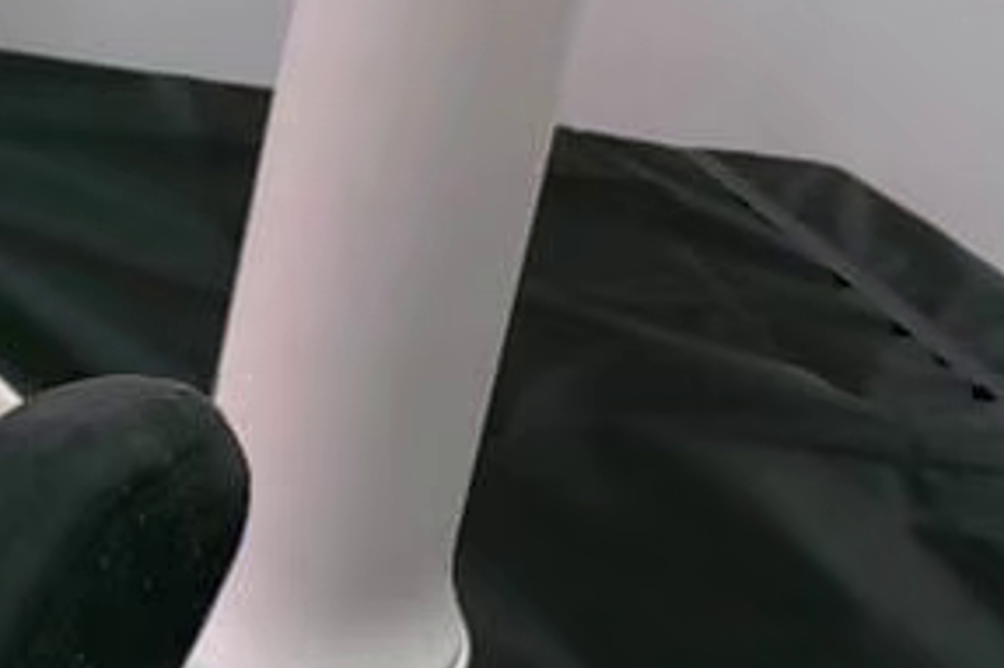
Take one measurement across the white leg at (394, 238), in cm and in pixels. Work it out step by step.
Physical span ≈ 3.6 cm
Opposite edges: (253, 208), (520, 266)
Span in pixels = √((520 − 253)² + (266 − 208)²) = 273 px
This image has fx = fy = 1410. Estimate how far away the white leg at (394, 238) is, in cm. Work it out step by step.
Distance from the camera = focal length × physical span / span in pixels = 1410 × 3.6 / 273 = 18.6 cm
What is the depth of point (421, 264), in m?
0.179
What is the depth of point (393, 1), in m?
0.171
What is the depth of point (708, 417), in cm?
44.5
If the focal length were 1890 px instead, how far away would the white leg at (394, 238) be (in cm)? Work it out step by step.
Distance from the camera = focal length × physical span / span in pixels = 1890 × 3.6 / 273 = 24.9 cm
